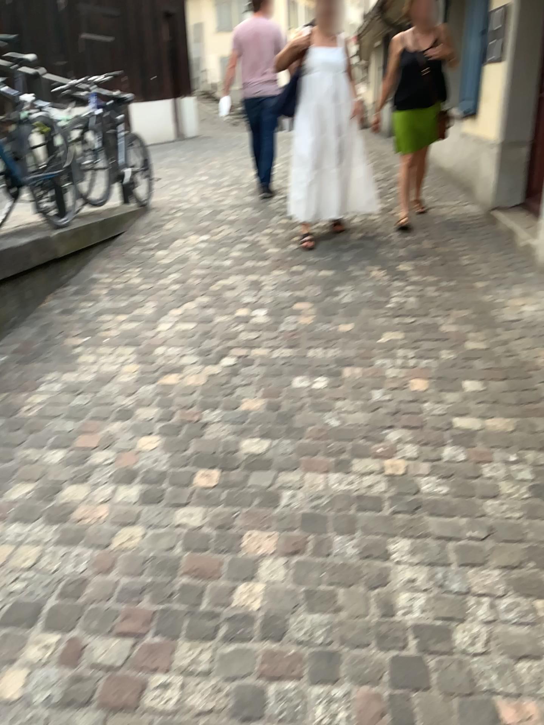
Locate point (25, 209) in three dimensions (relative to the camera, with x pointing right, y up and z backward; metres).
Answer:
(-1.69, 1.03, -4.12)

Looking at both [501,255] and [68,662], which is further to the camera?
[501,255]

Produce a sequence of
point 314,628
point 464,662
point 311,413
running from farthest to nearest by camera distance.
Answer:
point 311,413 → point 314,628 → point 464,662

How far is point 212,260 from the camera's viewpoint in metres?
4.32

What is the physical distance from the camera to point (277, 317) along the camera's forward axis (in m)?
3.38

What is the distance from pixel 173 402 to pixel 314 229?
8.00 feet

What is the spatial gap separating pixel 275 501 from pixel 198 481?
29 cm

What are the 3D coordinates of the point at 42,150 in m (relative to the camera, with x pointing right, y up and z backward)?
(-1.57, 1.43, -4.12)

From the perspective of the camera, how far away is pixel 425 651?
1521 millimetres

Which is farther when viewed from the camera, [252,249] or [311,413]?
[252,249]

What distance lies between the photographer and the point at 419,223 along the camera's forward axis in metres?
4.84

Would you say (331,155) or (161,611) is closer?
(161,611)

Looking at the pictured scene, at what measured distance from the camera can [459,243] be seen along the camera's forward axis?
14.5 ft

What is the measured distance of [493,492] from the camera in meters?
2.03

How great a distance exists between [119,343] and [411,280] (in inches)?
72.3

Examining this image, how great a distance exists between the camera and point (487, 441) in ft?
7.46

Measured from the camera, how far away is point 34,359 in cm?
305

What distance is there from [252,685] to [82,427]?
1352 millimetres

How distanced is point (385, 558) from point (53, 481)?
119 centimetres

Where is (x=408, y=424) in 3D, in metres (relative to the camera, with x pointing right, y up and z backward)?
(0.54, -0.26, -2.40)

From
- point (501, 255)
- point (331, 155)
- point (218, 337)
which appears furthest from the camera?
point (331, 155)

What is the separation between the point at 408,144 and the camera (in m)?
4.72

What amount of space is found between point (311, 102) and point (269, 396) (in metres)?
2.62
